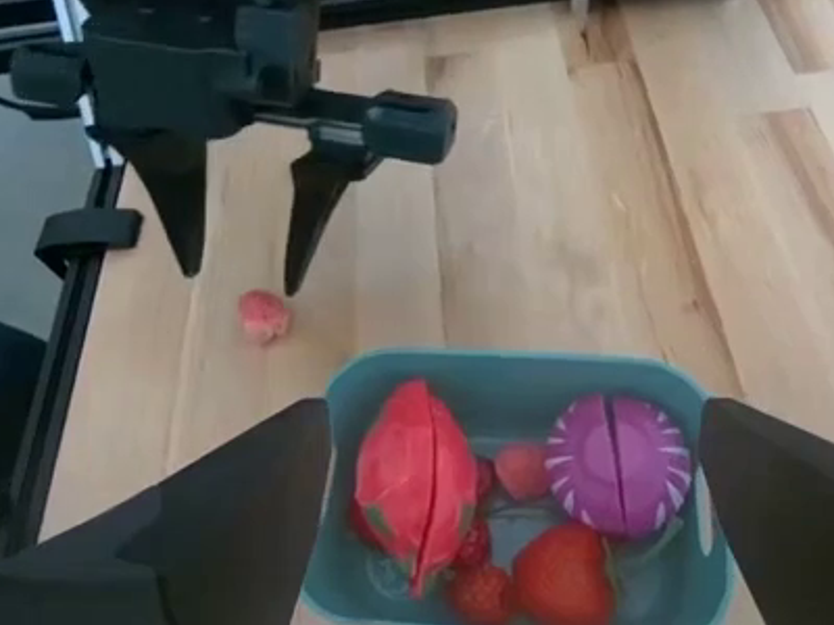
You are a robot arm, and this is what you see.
Is the teal tupperware at (518, 388) at a distance of less than 80 mm from the tips of the gripper fingers? Reply YES or NO. NO
